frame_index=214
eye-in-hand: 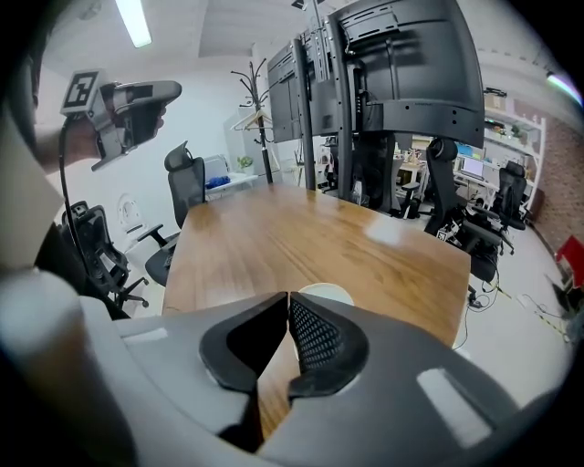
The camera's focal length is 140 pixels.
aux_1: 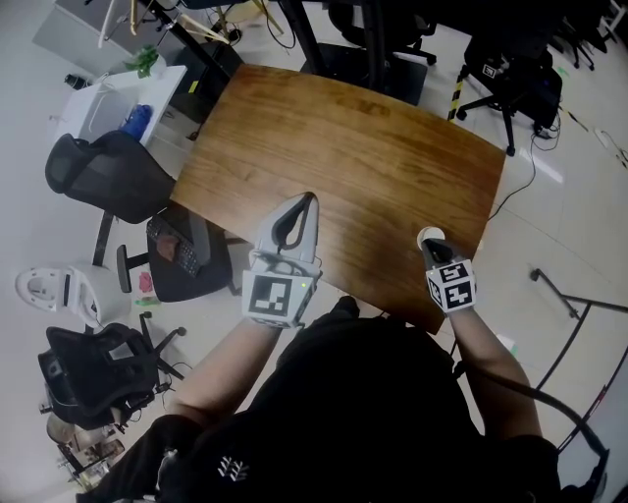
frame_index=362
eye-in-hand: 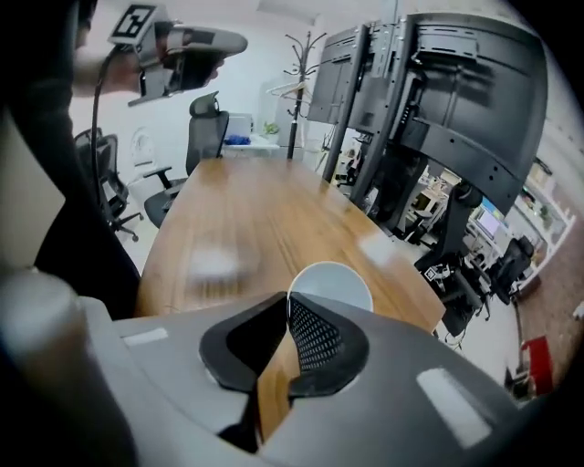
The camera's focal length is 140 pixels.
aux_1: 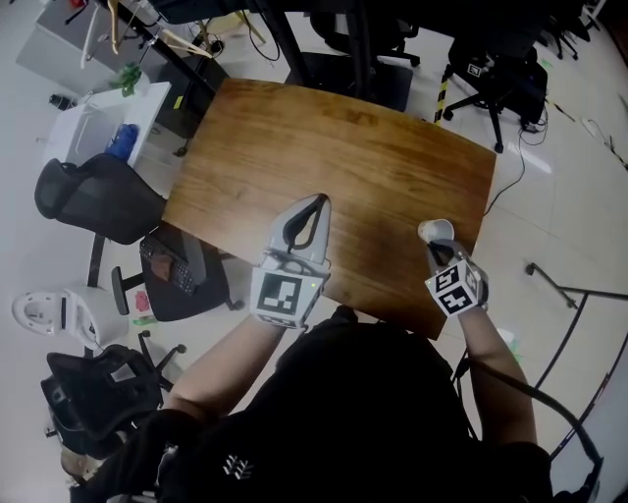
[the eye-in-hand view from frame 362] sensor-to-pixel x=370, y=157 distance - 38.4 cm
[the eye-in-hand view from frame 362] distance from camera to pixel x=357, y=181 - 45.7 cm
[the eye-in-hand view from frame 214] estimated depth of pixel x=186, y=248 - 32.0 cm
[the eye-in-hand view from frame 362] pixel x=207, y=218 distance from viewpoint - 28.3 cm
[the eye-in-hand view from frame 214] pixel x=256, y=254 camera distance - 27.3 cm
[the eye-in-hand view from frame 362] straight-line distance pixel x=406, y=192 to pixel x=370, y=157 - 52.9 cm
